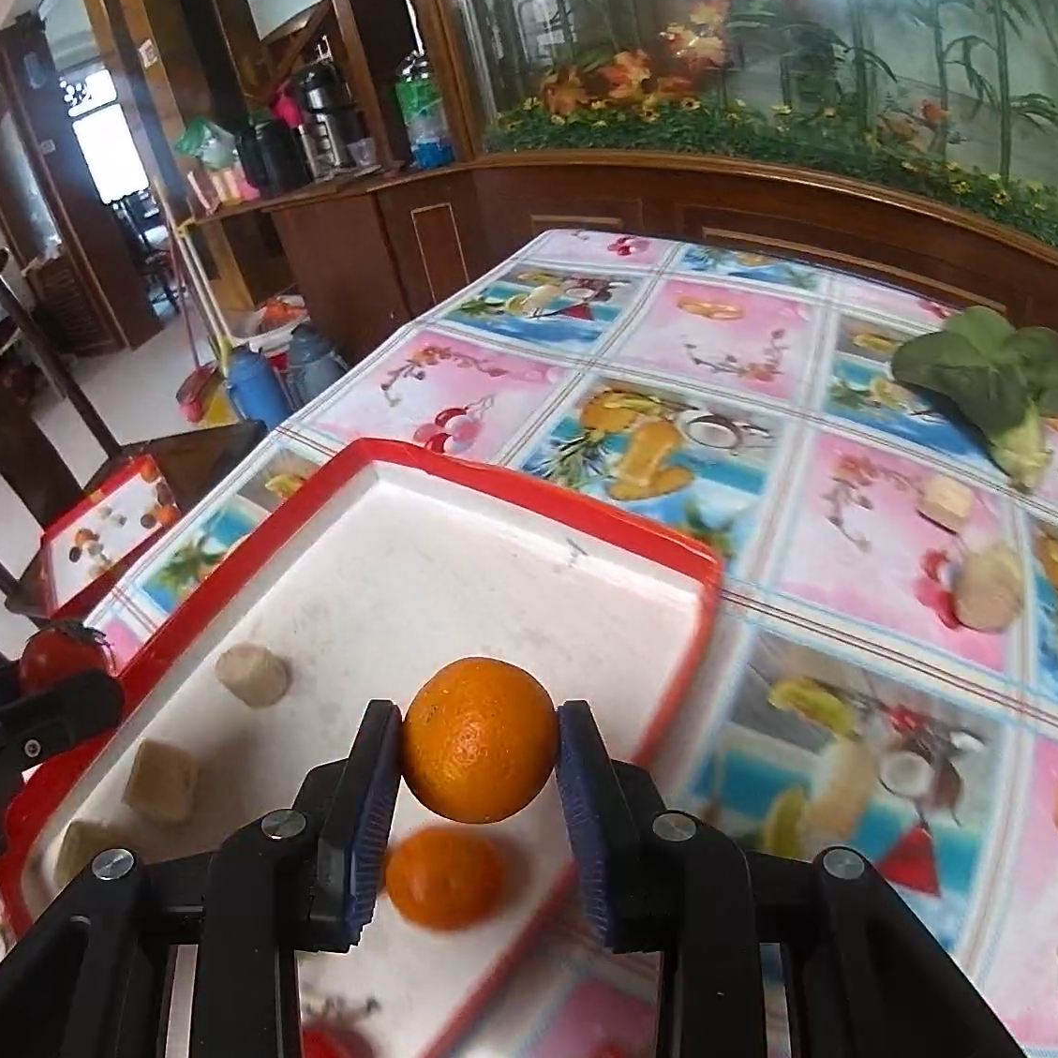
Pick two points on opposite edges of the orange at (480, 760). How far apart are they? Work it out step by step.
Actual span ≈ 3.3 cm
Edges: (480, 657), (480, 823)
Apparent span = 823 − 657 = 166 px
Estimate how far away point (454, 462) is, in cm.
26.5
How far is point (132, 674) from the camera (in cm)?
22.6
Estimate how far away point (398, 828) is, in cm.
18.6
